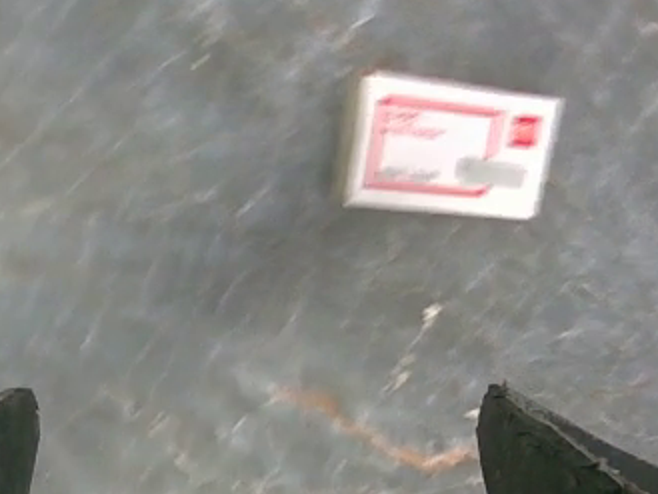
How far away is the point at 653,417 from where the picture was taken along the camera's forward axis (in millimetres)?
328

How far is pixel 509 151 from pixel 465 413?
0.10 metres

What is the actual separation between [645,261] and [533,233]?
2.12 inches

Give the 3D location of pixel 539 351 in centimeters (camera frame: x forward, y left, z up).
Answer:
(29.7, -7.8, -3.9)

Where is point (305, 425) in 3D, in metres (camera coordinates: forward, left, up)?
(0.266, 0.008, -0.061)

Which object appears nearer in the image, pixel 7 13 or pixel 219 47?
pixel 7 13

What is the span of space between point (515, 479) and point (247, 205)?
0.438 feet

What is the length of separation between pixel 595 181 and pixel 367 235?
0.09 metres

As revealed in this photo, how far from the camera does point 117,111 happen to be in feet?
0.72

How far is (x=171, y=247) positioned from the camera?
0.766 ft

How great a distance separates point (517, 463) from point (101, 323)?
0.14 m

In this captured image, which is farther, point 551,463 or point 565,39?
point 565,39

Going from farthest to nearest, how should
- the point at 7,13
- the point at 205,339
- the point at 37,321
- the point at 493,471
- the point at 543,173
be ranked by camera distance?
1. the point at 543,173
2. the point at 205,339
3. the point at 37,321
4. the point at 7,13
5. the point at 493,471

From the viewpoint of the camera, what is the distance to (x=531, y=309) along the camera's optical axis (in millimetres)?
291

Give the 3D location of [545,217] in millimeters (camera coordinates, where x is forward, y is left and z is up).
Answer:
(283, -75, 10)

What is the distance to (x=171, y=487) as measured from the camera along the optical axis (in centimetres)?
25.2

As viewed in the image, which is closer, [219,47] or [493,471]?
[493,471]

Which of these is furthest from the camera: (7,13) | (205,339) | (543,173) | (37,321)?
(543,173)

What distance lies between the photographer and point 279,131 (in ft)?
0.78

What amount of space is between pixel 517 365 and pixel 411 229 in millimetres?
73

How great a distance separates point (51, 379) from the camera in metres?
0.23

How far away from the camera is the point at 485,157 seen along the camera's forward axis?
255 mm

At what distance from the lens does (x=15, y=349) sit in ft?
0.73
